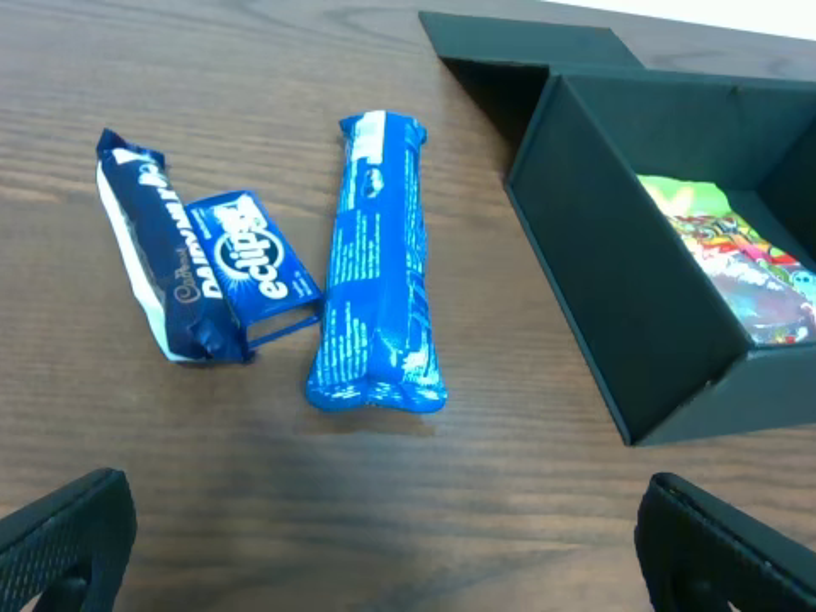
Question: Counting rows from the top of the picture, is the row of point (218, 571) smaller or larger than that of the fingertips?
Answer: Larger.

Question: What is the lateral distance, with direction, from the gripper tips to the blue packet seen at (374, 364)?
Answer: Left 0.2 centimetres.

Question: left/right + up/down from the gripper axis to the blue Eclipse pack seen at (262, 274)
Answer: Left 5.3 centimetres, down 2.4 centimetres.

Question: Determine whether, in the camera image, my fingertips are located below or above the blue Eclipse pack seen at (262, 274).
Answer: Below.

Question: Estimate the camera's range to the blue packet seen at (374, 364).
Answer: Approximately 22.1 centimetres.

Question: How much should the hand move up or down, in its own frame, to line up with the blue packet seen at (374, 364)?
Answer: Down 4.6 centimetres.

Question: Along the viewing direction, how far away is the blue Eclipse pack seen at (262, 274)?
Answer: Approximately 24.8 centimetres.

